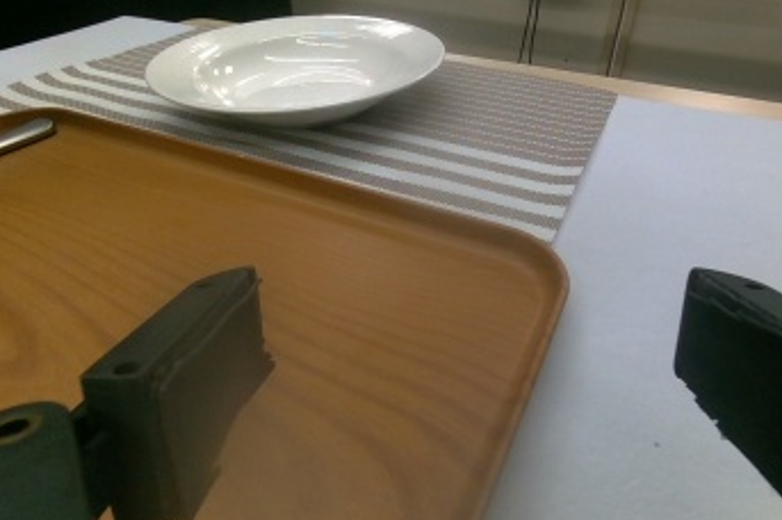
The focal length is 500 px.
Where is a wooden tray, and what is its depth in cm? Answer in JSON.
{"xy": [411, 293], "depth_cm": 20.8}
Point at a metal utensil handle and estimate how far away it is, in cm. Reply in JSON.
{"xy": [35, 128], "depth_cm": 32.0}
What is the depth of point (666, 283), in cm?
21.7
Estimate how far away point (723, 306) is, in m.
0.08
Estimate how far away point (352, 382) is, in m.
0.17
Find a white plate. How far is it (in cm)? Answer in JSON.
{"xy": [295, 69], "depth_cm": 40.6}
